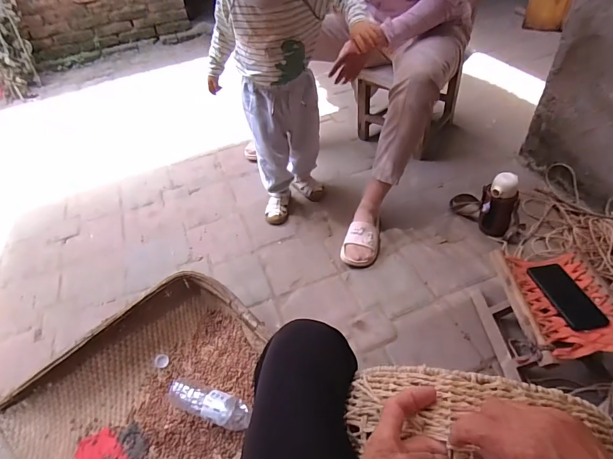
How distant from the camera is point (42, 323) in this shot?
1.159m

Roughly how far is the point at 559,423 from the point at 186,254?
1.168 metres

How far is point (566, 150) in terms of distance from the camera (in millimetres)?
1296

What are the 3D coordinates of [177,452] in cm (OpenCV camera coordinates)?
(-27.6, 48.1, 82.4)

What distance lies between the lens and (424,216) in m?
1.332

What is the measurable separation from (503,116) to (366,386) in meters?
1.645

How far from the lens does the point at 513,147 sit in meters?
1.547

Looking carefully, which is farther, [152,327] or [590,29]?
[590,29]

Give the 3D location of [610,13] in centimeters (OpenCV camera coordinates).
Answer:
(82.1, -58.5, 102.2)

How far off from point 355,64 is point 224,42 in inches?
15.04

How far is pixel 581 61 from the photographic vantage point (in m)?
1.136

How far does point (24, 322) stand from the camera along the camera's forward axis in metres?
1.147

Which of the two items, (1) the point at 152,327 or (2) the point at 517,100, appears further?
(2) the point at 517,100

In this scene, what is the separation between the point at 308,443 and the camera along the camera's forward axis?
1.360ft

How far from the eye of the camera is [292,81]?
3.490 feet

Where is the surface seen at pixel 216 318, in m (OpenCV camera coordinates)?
(-0.241, 0.239, 1.023)

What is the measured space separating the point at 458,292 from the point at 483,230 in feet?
0.864

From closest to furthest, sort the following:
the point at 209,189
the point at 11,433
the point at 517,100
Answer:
the point at 11,433 → the point at 209,189 → the point at 517,100

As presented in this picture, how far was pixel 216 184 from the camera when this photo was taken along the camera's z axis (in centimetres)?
158.7

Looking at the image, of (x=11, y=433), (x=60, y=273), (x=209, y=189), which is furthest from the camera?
(x=209, y=189)

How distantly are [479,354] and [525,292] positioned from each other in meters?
0.204

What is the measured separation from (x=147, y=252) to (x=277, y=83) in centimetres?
70.7

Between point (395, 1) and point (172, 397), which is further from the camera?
point (395, 1)
